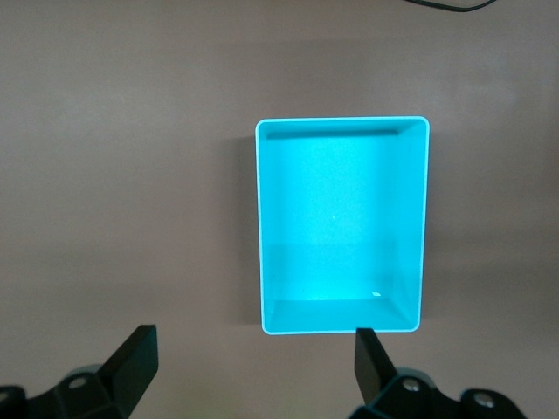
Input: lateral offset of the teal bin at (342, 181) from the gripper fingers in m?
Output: right by 0.117 m
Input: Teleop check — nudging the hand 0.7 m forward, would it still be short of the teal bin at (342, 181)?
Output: no
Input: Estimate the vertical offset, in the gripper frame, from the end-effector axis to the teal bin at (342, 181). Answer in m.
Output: up by 0.062 m
